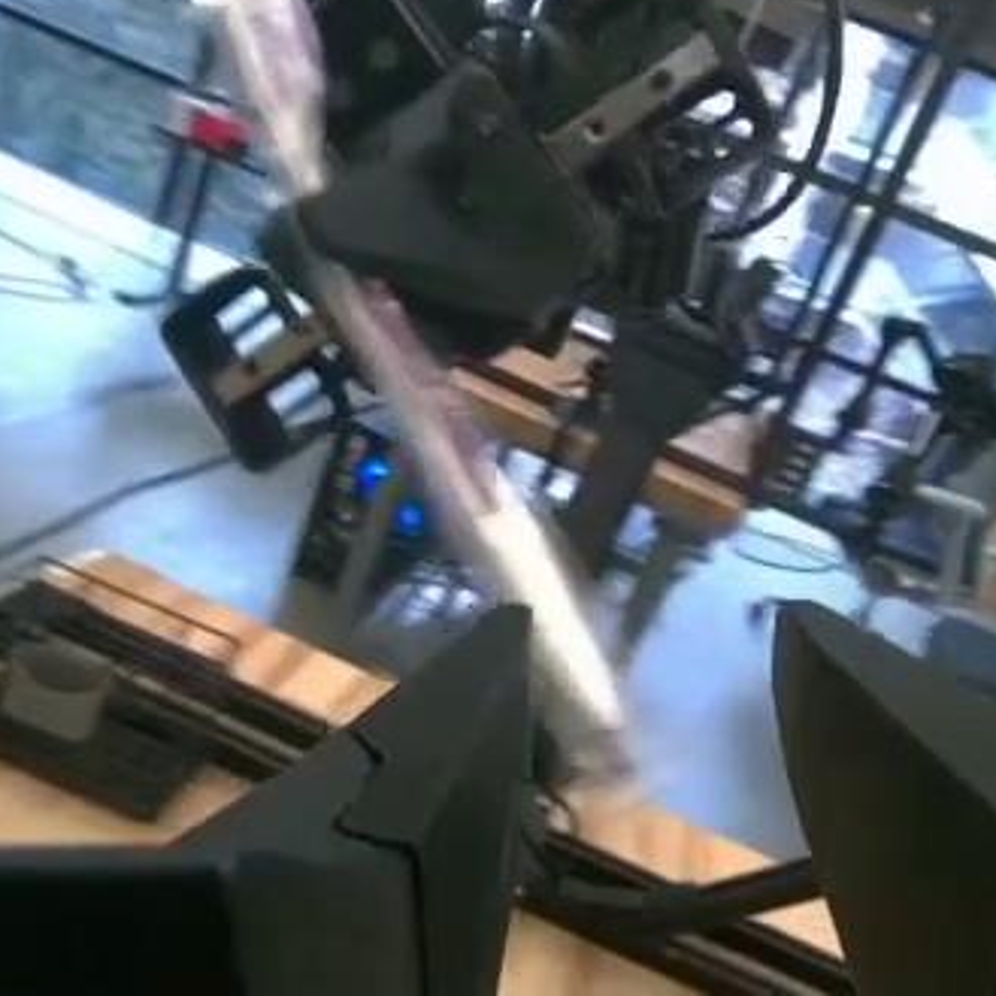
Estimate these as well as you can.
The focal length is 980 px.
(1) Forward gap along the gripper's pointing direction between gripper tips and the wrapped toothbrush at column 410, row 389? Say it as you would aloud.
Solution: Eleven centimetres
(2) What's the sideways correction so the jaws line up with the wrapped toothbrush at column 410, row 389? Say it as you would aloud.
Solution: Five centimetres to the left
